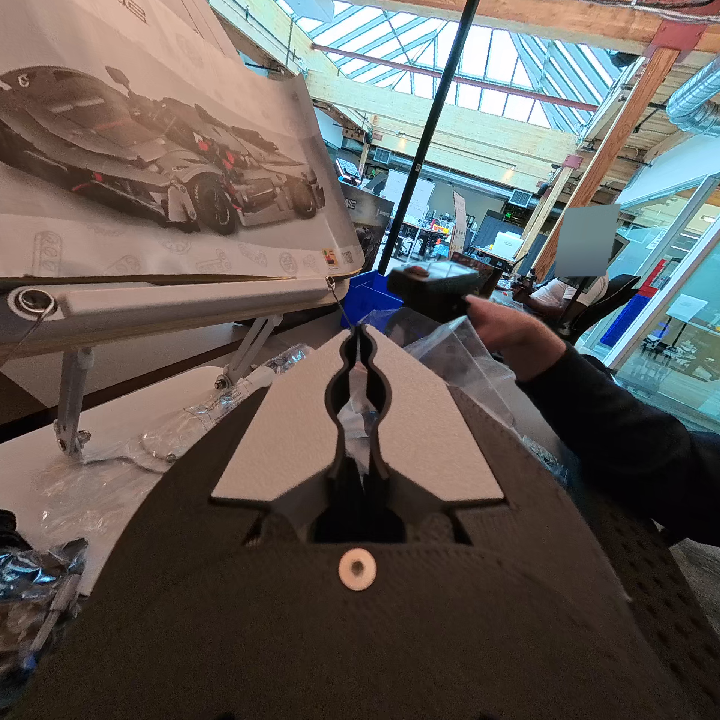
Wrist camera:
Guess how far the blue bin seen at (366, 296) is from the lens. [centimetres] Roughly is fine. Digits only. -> 60
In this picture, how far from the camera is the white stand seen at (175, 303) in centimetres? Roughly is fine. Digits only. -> 16
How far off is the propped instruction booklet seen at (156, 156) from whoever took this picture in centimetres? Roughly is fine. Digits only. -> 17
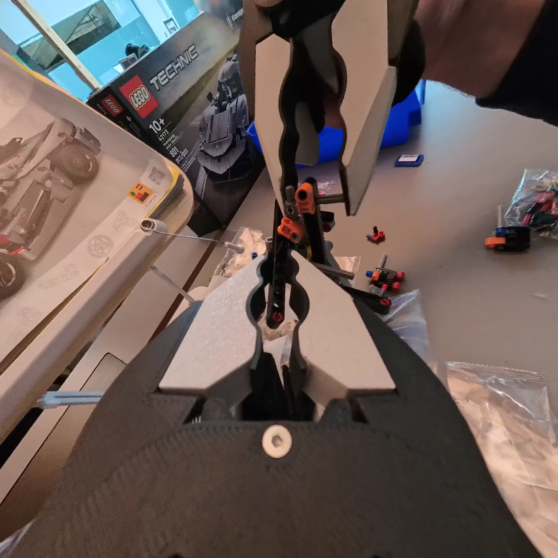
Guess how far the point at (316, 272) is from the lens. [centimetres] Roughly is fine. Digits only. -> 11
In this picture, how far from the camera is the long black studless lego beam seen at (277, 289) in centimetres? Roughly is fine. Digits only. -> 13
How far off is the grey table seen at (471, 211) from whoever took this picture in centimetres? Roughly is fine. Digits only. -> 28
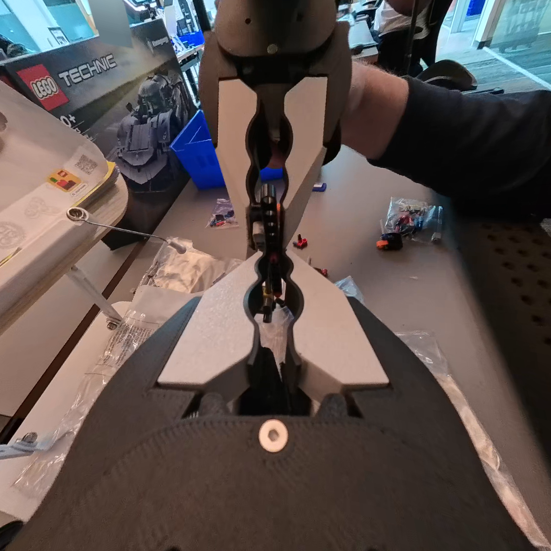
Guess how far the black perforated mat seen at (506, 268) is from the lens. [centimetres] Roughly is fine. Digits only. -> 25
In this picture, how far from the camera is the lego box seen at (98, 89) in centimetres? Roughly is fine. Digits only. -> 35
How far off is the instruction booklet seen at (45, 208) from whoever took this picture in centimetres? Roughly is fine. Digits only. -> 17
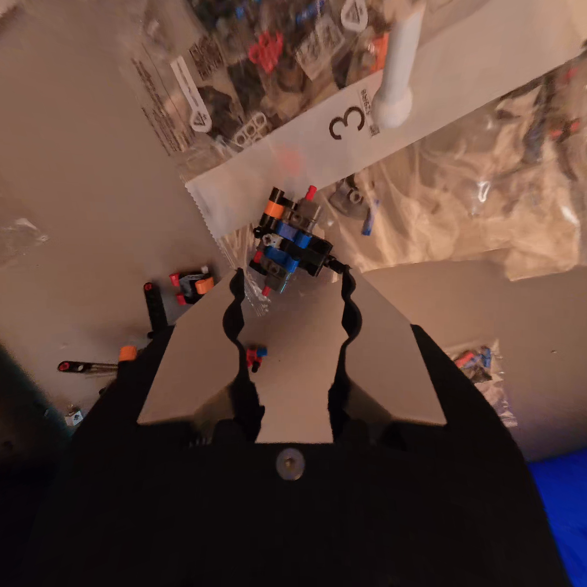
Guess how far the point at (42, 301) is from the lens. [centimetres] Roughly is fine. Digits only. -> 20
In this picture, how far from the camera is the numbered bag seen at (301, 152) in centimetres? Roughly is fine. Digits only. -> 15
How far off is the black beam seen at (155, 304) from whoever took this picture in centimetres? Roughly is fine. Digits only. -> 18
